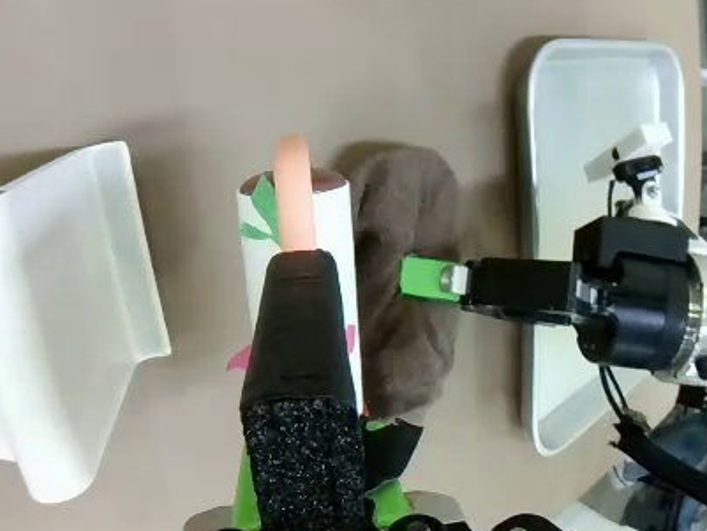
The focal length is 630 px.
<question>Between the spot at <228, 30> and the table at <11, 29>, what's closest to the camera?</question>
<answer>The table at <11, 29>.</answer>
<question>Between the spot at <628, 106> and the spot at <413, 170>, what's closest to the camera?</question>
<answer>The spot at <413, 170>.</answer>
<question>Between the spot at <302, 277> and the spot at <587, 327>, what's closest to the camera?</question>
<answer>The spot at <302, 277>.</answer>
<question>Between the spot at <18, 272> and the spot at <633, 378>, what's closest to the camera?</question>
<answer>The spot at <18, 272>.</answer>
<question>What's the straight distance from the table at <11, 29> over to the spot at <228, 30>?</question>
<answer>Approximately 11.2 cm.</answer>
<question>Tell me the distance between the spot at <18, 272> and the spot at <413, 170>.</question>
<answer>Straight line: 24.2 cm.</answer>
